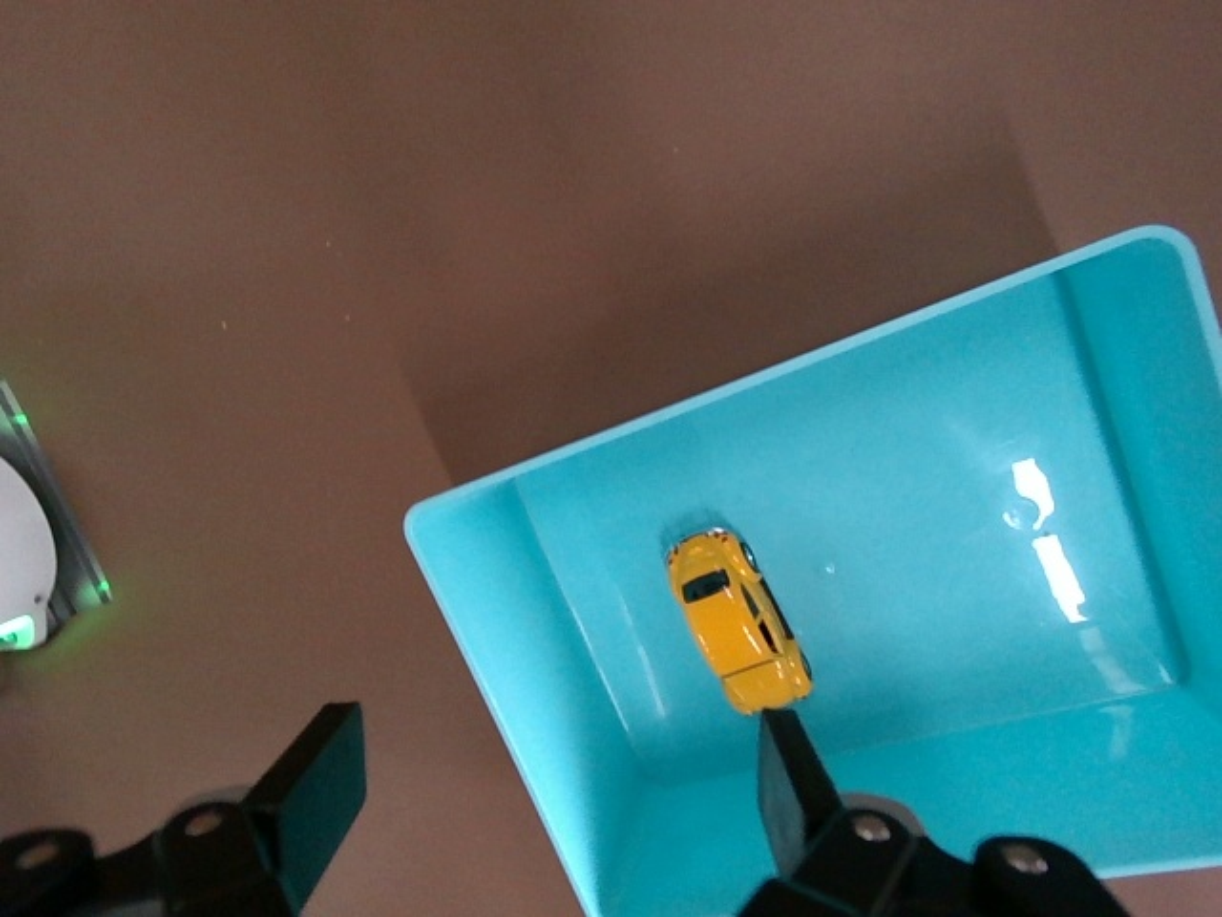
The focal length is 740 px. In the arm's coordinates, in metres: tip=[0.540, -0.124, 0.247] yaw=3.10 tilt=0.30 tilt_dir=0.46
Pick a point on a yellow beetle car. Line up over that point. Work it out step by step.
Yellow beetle car: at (739, 629)
Spot straight below the gripper: (712, 458)
Gap right in the picture ≈ 0.020 m
Gap up in the picture ≈ -0.080 m
Picture right, in the arm's axes = (cos(yaw), sin(yaw)) = (cos(3.10), sin(3.10)) = (-0.999, 0.042)
Picture up, in the arm's axes = (-sin(yaw), cos(yaw)) = (-0.042, -0.999)
Move = gap right · picture right + gap up · picture up = 0.020 · (-0.999, 0.042) + (-0.080) · (-0.042, -0.999) = (-0.017, 0.081) m
Goal = tip + move = (0.540, -0.124) + (-0.017, 0.081) = (0.523, -0.043) m
Length of the move = √((-0.017)² + 0.081²) = 0.083 m
Already lined up (within 0.02 m)? 0.083 ≥ 0.02, so no
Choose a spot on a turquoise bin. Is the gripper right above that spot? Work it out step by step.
Turquoise bin: at (974, 488)
Spot straight below the gripper: (712, 458)
Gap right in the picture ≈ 0.129 m
Gap up in the picture ≈ -0.008 m
Picture right, in the arm's axes = (cos(yaw), sin(yaw)) = (cos(3.10), sin(3.10)) = (-0.999, 0.042)
Picture up, in the arm's axes = (-sin(yaw), cos(yaw)) = (-0.042, -0.999)
Move = gap right · picture right + gap up · picture up = 0.129 · (-0.999, 0.042) + (-0.008) · (-0.042, -0.999) = (-0.129, 0.013) m
Goal = tip + move = (0.540, -0.124) + (-0.129, 0.013) = (0.411, -0.111) m
Length of the move = √((-0.129)² + 0.013²) = 0.130 m
Lined up (within 0.02 m)? 0.130 ≥ 0.02, so no
